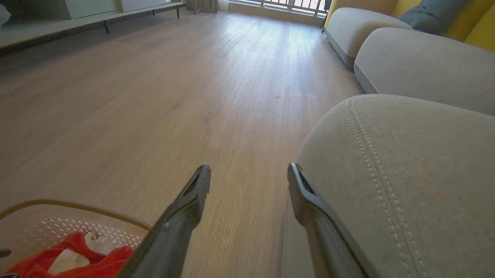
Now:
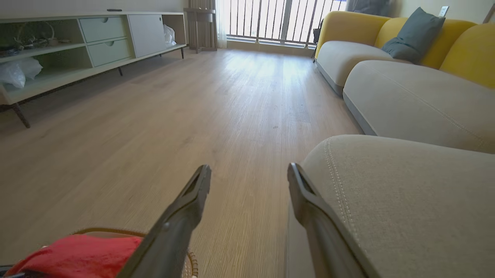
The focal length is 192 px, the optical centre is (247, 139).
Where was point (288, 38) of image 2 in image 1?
[296, 3]
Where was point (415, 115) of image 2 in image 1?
[443, 88]
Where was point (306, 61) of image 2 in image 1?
[314, 31]
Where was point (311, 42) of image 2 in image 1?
[321, 10]
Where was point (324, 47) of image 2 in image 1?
[336, 14]
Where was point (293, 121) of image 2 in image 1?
[297, 92]
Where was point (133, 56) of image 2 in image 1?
[121, 10]
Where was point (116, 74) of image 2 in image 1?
[101, 31]
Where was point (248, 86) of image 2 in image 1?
[249, 51]
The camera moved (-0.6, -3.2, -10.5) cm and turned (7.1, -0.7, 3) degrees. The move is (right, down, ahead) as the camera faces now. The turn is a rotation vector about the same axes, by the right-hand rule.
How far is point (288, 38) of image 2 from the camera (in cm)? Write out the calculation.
In image 1: (296, 3)
Lens distortion: small
Corrected for the turn = (296, 3) rotated by (-7.1, 0.7, -3) degrees = (289, 33)
Shift in y = 33 - 38 = -5 px, too small to triangulate
Depth ≈ 306.8 cm
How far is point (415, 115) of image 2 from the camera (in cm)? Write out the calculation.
In image 1: (443, 88)
Lens distortion: too large to triangulate
Depth ≈ 67.5 cm
